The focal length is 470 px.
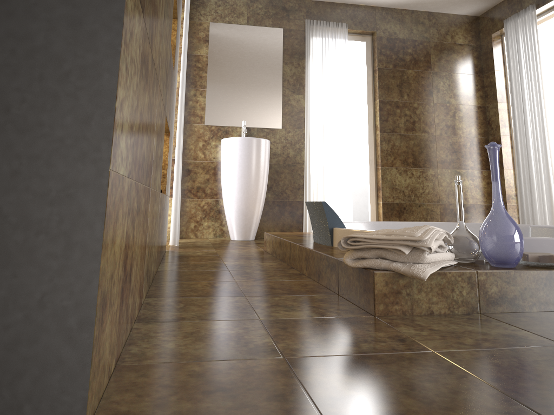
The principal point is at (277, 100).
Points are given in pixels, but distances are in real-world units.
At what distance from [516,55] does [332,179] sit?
88.0 inches

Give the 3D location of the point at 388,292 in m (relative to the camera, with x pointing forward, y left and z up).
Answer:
(1.37, -0.33, -0.56)

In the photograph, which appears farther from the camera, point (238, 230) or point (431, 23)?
point (431, 23)

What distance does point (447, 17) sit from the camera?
5363 mm

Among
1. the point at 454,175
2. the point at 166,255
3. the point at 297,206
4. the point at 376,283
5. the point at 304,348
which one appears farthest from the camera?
the point at 454,175

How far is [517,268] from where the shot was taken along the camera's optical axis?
1.50 meters

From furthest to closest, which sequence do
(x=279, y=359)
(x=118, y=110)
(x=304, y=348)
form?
(x=304, y=348), (x=279, y=359), (x=118, y=110)

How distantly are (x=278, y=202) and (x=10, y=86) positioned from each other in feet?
13.1

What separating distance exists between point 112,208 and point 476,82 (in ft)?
16.9

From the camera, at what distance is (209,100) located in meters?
4.63

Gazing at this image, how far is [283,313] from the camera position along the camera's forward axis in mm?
1369

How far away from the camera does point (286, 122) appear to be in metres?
4.74

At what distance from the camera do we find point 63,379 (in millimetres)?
644

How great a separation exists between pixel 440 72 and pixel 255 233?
2.70m

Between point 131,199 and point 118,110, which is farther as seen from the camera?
point 131,199

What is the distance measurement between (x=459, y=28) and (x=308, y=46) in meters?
1.83

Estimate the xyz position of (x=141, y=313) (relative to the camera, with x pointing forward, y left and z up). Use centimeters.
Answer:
(133, 39, -61)

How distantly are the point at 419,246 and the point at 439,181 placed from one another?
3797 millimetres

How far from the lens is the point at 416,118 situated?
502cm

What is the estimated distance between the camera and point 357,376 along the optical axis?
865 millimetres

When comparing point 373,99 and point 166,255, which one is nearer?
point 166,255

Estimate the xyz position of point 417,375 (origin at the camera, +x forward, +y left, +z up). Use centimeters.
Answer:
(88, -26, -52)

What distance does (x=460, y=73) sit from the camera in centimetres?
524
